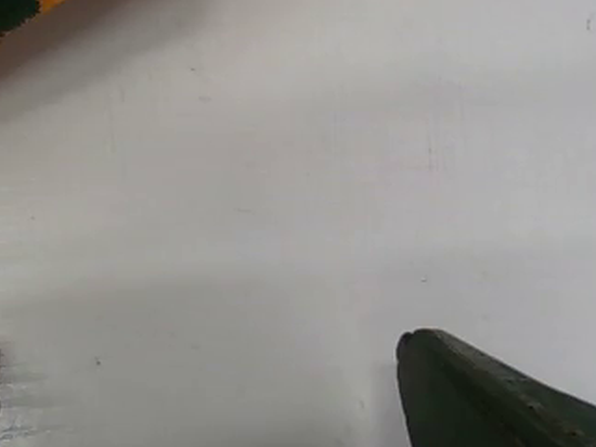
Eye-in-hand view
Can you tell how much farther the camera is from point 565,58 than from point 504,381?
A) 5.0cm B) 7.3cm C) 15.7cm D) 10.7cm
D)
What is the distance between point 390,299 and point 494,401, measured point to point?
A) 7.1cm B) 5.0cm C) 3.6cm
A)
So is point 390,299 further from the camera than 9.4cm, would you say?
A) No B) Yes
B)
